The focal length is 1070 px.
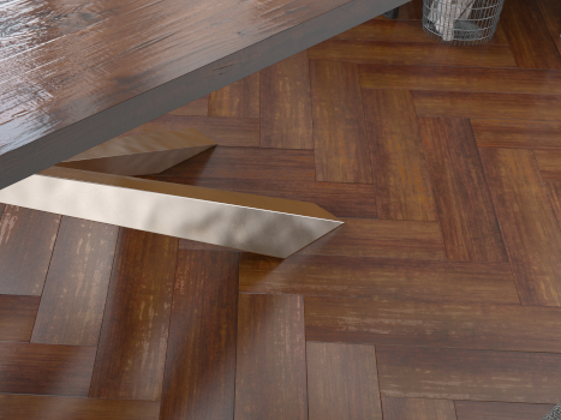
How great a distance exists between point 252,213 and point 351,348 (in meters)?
0.36

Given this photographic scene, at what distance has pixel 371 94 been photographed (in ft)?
9.36

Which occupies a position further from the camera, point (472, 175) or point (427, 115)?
point (427, 115)

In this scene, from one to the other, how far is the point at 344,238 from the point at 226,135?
1.57 feet

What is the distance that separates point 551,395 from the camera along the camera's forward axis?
6.63 feet

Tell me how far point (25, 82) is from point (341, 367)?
0.93 meters

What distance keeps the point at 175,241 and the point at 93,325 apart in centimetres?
31

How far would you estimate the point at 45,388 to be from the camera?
195 centimetres

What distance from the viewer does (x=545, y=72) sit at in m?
2.99

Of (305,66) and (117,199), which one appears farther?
(305,66)

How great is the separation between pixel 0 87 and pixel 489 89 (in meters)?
1.80

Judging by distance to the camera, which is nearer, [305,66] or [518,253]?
[518,253]

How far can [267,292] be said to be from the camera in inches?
86.7

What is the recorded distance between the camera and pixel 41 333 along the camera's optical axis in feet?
6.78

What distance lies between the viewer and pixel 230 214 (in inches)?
86.8

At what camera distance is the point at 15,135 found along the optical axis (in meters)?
1.28

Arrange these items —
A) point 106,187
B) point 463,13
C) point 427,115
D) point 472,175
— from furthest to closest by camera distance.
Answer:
point 463,13 > point 427,115 > point 472,175 > point 106,187

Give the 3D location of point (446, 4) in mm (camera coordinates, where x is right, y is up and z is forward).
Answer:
(461, 576, 3018)

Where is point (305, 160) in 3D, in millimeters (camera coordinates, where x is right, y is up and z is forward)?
(60, 121, 2592)

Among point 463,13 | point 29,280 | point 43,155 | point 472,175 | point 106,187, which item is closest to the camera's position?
point 43,155

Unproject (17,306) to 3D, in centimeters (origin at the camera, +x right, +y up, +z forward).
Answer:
(-53, -20, 212)

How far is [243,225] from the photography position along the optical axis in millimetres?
2223

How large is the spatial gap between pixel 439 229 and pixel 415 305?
267 mm
